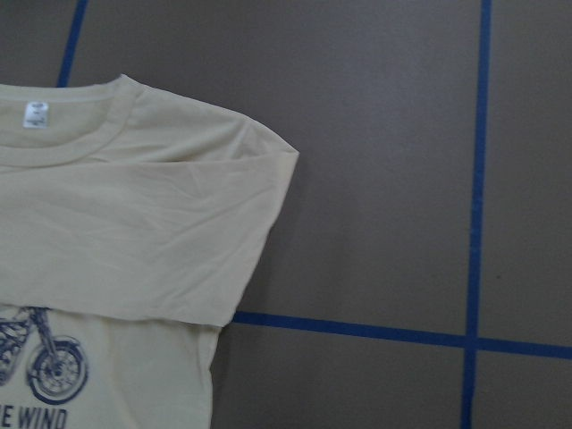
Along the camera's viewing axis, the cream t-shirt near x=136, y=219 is 0.369 meters out.
